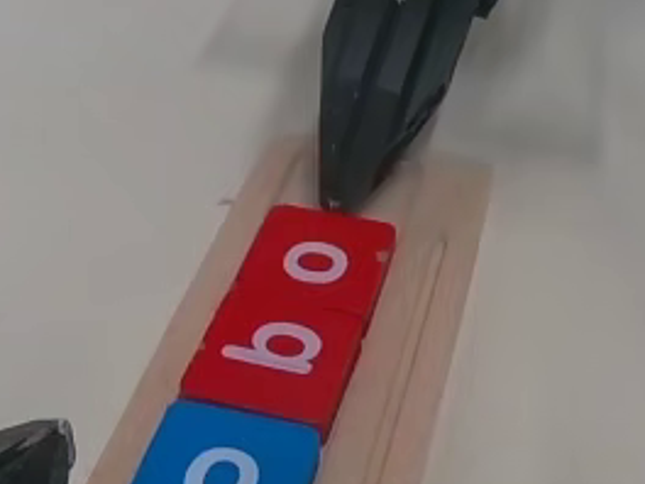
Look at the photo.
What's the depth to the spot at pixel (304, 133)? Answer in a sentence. I'd say 26.9 centimetres.
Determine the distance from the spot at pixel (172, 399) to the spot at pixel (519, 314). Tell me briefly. 8.1 centimetres
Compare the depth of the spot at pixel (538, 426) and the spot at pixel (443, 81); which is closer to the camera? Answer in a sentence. The spot at pixel (538, 426) is closest.
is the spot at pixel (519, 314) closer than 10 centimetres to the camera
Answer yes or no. No.
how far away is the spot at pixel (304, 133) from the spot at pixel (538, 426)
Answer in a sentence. My estimate is 11.1 centimetres.
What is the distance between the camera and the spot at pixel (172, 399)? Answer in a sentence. Its depth is about 19.6 centimetres.
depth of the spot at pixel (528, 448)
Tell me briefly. Somewhere near 19.2 centimetres.
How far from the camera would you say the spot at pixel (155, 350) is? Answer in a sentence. The spot at pixel (155, 350) sits about 20.9 centimetres away.
